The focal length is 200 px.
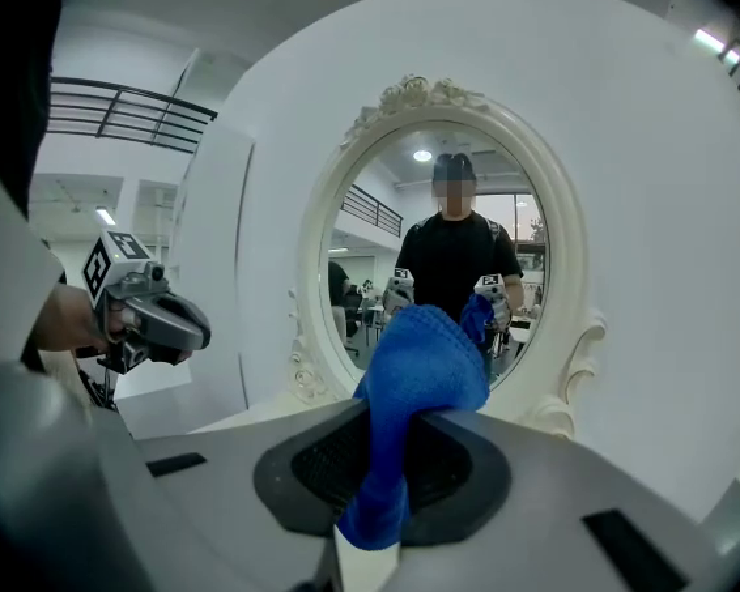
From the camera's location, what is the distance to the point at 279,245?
61.8 centimetres

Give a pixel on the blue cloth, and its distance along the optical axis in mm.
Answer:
[415,394], 90 mm

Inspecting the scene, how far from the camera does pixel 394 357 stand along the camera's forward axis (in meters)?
0.099

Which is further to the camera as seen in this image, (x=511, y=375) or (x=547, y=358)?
(x=511, y=375)

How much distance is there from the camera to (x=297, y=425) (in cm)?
7.0

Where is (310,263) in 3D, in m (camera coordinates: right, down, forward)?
(-0.143, -0.079, 0.465)

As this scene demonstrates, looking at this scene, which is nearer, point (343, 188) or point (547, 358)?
point (547, 358)

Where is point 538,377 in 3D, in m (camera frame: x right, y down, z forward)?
(0.234, 0.112, 0.209)

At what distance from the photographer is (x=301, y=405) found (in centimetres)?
50.9

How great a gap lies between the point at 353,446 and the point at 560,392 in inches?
11.71

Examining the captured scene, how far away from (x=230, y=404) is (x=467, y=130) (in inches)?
52.63

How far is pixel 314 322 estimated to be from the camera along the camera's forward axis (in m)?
0.452

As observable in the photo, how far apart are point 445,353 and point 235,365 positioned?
1.084 m

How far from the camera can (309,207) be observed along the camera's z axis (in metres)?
0.448

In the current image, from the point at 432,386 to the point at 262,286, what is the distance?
75.0cm

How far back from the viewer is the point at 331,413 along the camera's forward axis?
82mm

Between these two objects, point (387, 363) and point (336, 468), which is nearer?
point (336, 468)

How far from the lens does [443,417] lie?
3.04 inches
